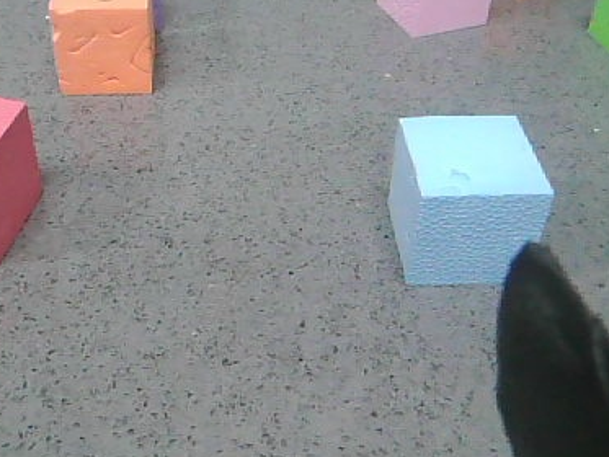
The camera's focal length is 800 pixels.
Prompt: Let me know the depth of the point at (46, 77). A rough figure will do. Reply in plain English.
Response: The camera sees the point at (46, 77) at a depth of 52 cm.

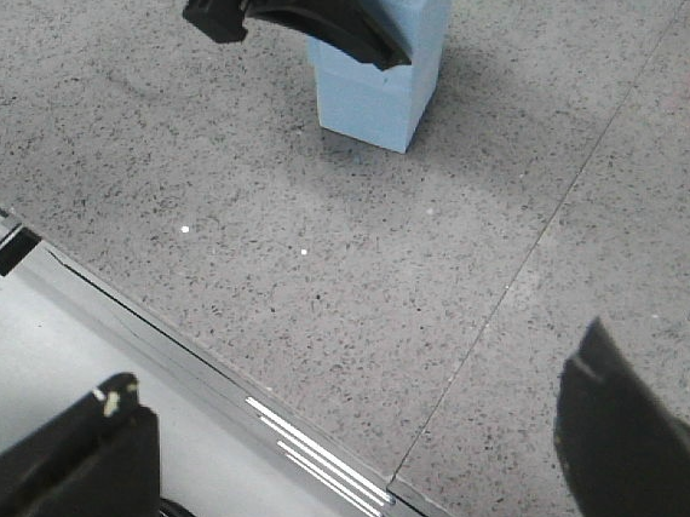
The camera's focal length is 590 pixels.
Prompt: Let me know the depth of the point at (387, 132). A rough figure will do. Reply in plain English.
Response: The camera sees the point at (387, 132) at a depth of 36 cm.

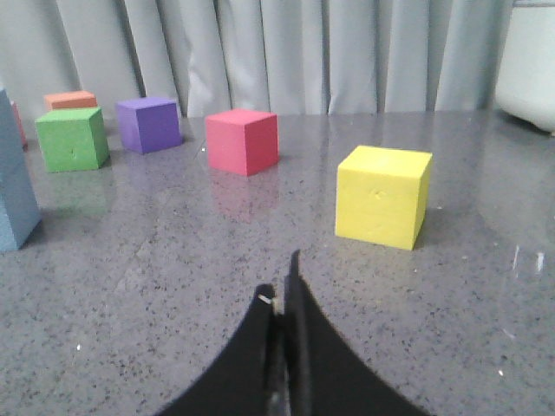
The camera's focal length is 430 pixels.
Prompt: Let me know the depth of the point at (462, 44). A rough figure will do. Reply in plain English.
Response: The camera sees the point at (462, 44) at a depth of 71 cm.

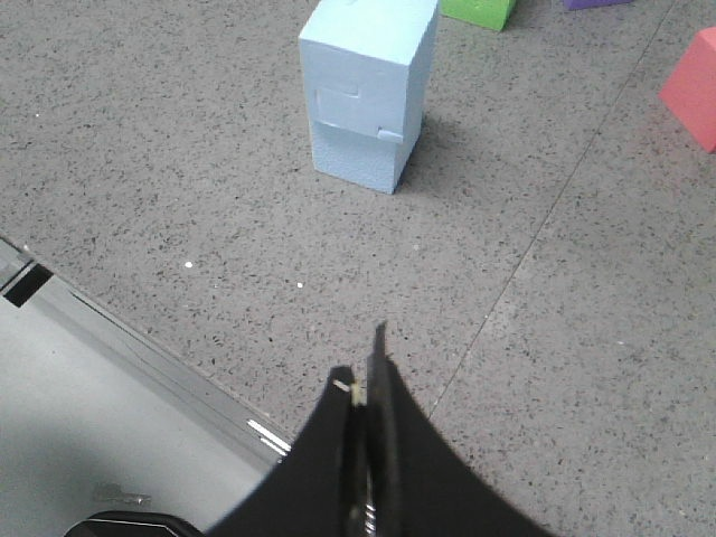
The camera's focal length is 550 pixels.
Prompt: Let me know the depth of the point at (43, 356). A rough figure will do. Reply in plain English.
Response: The camera sees the point at (43, 356) at a depth of 110 cm.

